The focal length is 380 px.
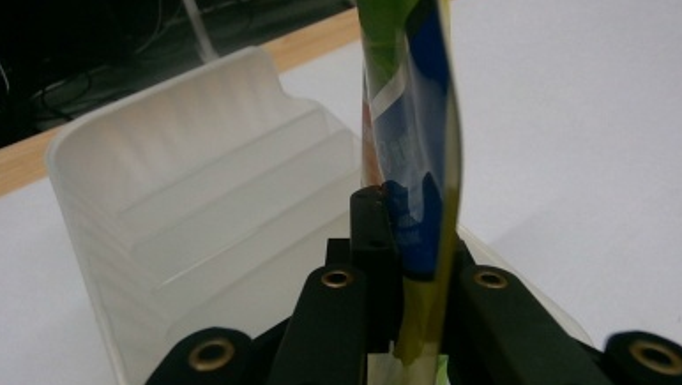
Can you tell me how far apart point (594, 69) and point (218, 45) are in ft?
5.193

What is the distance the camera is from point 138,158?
0.722ft

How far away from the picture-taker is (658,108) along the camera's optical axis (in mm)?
293

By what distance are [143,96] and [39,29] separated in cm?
165.4

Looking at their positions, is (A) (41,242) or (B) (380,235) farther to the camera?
(A) (41,242)

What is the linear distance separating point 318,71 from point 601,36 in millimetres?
274

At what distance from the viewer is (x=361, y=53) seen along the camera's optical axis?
374mm

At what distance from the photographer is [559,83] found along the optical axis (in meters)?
0.322

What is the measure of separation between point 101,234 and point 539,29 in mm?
409

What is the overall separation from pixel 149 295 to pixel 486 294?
15.6cm

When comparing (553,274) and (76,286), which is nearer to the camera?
(553,274)

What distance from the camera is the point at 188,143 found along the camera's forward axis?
23.2 cm

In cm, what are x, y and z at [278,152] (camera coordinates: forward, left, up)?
(26.8, 4.3, 2.7)

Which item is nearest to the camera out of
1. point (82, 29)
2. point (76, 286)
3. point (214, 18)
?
point (76, 286)

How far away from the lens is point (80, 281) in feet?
0.799

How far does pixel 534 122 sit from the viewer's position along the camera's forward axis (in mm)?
295

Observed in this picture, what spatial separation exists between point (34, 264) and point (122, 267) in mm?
137

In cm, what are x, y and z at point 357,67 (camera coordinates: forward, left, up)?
(36.0, -1.6, 11.6)

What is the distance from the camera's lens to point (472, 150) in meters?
0.283

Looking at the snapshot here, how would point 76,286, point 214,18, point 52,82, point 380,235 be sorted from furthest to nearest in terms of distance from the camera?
point 214,18 → point 52,82 → point 76,286 → point 380,235

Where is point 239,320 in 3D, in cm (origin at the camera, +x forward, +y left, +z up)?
(21.3, 5.6, -7.1)

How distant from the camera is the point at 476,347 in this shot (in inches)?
2.51

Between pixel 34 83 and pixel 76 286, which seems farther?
pixel 34 83
